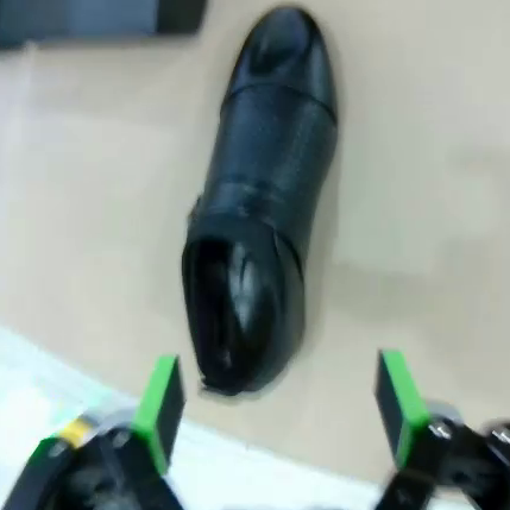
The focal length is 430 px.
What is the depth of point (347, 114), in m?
0.30
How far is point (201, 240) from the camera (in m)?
0.24
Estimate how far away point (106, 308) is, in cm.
40.1
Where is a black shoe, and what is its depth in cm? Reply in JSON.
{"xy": [245, 252], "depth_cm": 23.2}
